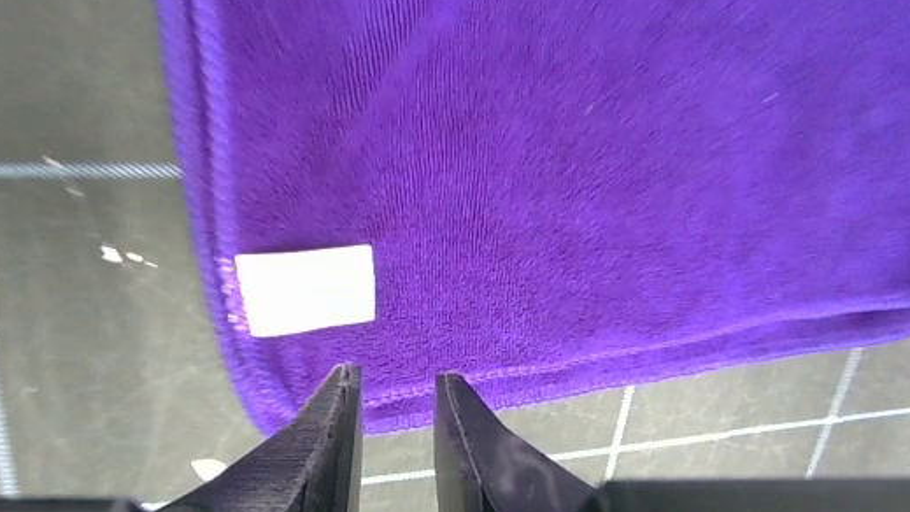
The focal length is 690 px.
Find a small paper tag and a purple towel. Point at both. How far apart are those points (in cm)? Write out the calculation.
Small paper tag: pixel (295, 290), depth ≈ 19.7 cm
Purple towel: pixel (639, 130), depth ≈ 21.3 cm
Gap in the image plane ≈ 11.5 cm
Depth gap = 21.3 − 19.7 = 1.6 cm
Distance = √(gap in the image plane² + depth gap²) = √(11.5² + 1.6²) = 11.6 cm
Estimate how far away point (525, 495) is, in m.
0.079
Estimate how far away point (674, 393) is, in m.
0.265
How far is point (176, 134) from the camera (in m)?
0.175
